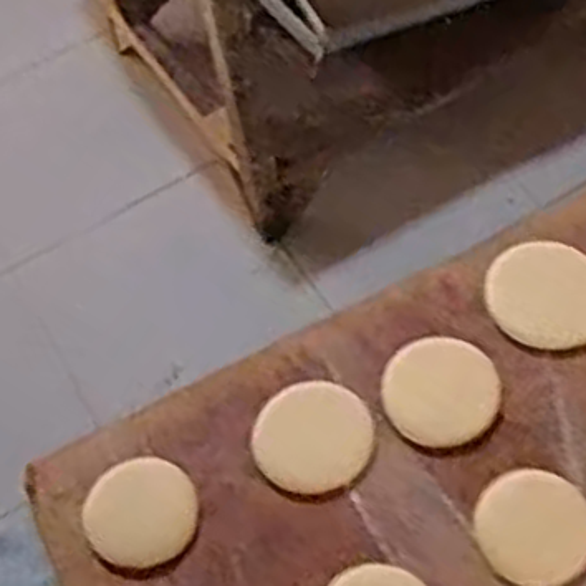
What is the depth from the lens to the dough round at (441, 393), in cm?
63.4
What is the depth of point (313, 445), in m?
0.62
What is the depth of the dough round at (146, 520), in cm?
60.5
